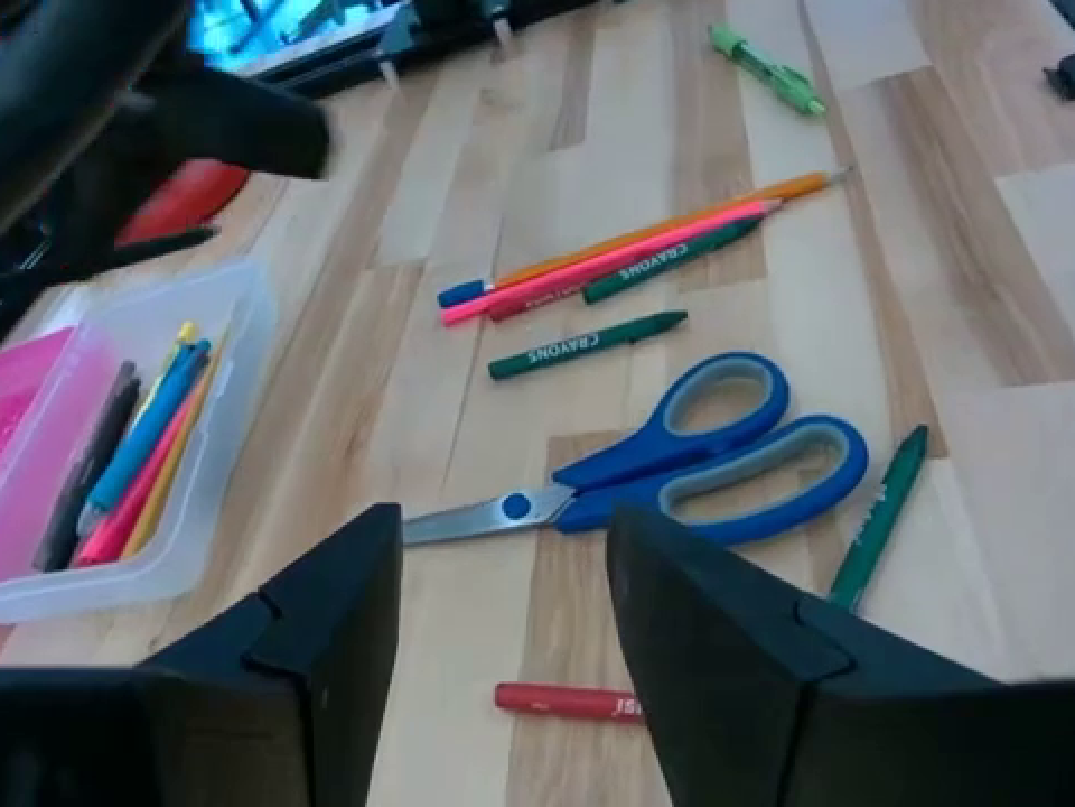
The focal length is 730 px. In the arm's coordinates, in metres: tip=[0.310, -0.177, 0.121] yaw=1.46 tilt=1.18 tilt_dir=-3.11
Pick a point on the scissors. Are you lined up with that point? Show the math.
Scissors: pixel (684, 458)
Going straight down, the gripper lands: below the image
Offset right in the image ≈ 0.037 m
Offset up in the image ≈ 0.107 m
Image right, in the arm's axes = (cos(yaw), sin(yaw)) = (cos(1.46), sin(1.46)) = (0.111, 0.994)
Image up, in the arm's axes = (-sin(yaw), cos(yaw)) = (-0.994, 0.111)
Move = offset right × image right + offset up × image up = 0.037 × (0.111, 0.994) + 0.107 × (-0.994, 0.111) = (-0.102, 0.049) m
Target = tip + move = (0.310, -0.177) + (-0.102, 0.049) = (0.208, -0.128) m
Length of the move = √((-0.102)² + 0.049²) = 0.113 m
Lined up (within 0.02 m)? 0.113 ≥ 0.02, so no
